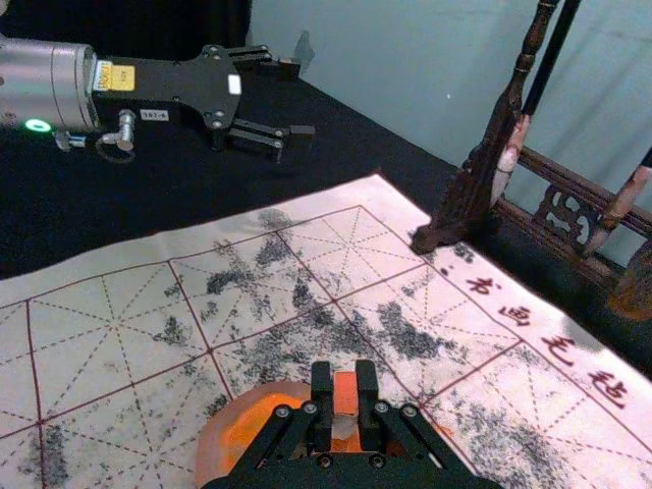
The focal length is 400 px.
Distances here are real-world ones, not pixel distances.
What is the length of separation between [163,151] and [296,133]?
10.17 inches

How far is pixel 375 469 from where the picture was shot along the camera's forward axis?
106 mm

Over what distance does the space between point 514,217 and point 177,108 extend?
0.27m

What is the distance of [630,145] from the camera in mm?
339

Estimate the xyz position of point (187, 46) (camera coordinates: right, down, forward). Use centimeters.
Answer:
(-28.2, -41.3, 82.8)

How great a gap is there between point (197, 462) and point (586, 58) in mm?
428

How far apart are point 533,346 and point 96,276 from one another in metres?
0.33

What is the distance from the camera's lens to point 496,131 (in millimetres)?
306

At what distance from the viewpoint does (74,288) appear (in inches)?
11.75

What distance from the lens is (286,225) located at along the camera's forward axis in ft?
1.25

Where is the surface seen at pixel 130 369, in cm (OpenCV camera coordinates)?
(-12.2, 7.9, 25.2)

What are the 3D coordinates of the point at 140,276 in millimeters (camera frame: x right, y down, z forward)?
(-144, 25, 313)

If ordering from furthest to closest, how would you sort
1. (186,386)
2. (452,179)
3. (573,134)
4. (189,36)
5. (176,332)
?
(189,36) → (573,134) → (452,179) → (176,332) → (186,386)

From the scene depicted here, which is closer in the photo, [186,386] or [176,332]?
[186,386]

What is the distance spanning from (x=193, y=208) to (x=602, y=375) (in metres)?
0.36

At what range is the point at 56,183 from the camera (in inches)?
15.77

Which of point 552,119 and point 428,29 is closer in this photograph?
point 552,119

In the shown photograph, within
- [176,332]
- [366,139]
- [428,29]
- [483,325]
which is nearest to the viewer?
[176,332]

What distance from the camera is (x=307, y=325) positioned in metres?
0.29

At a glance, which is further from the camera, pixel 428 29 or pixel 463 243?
pixel 428 29

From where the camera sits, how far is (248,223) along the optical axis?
0.38 metres

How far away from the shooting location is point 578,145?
37.4 cm

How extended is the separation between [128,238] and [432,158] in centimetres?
36.4
